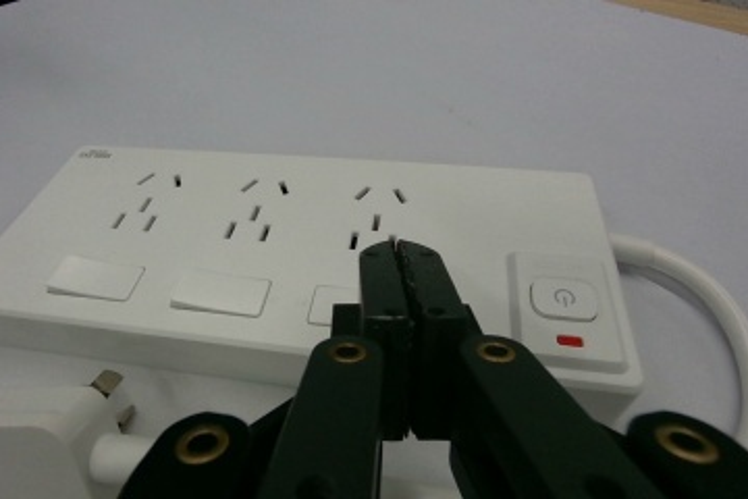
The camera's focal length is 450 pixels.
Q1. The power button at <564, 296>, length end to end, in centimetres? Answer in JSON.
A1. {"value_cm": 1.8}

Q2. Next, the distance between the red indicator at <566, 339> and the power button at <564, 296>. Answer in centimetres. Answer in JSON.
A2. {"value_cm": 1.5}

